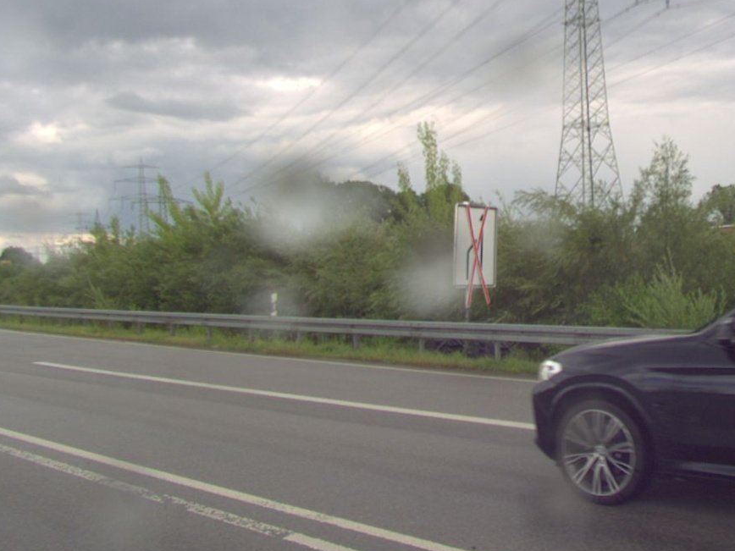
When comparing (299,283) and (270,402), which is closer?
(270,402)

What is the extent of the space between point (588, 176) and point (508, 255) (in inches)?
109

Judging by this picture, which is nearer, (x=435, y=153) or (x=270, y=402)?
(x=270, y=402)

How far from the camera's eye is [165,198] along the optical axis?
1319 inches

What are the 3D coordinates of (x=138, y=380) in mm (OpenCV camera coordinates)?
(-3744, 1705, 14852)

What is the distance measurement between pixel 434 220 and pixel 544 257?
429 centimetres

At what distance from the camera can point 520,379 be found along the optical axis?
13940 millimetres

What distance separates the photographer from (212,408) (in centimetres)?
1104

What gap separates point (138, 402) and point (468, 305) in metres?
7.88

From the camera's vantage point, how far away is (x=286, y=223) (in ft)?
104

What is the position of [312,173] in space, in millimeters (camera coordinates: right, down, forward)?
(-1947, -3697, 32234)

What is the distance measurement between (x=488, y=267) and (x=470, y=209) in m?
2.41

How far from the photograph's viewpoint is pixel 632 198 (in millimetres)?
17694

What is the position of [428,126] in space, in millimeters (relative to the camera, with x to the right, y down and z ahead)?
(1631, -3795, 22222)

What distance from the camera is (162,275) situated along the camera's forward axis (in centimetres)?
3085

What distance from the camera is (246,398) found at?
11965 millimetres

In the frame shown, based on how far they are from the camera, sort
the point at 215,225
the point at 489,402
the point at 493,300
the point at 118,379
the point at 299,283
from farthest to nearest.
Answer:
the point at 215,225, the point at 299,283, the point at 493,300, the point at 118,379, the point at 489,402

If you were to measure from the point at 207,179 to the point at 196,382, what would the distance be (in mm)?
23445

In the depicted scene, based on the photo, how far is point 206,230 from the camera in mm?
31228

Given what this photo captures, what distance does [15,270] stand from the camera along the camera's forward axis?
46095mm

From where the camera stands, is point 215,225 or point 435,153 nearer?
point 435,153

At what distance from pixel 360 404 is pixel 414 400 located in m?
0.73

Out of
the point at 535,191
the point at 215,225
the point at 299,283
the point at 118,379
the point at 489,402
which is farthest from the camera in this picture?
the point at 215,225
